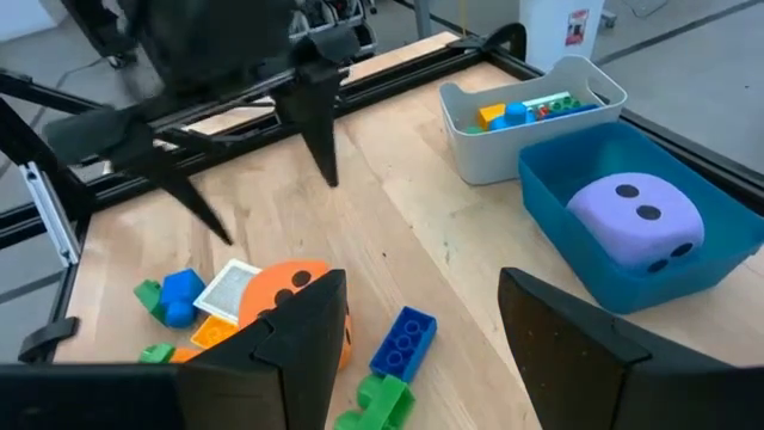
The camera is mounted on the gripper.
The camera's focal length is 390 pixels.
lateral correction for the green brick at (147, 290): left
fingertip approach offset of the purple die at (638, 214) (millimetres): 189
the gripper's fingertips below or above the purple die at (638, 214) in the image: below
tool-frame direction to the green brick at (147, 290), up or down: down
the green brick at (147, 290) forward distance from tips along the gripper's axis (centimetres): 26.3
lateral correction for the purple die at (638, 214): right
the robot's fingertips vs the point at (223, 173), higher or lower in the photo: lower
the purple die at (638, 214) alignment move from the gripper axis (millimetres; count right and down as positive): (192, 49)
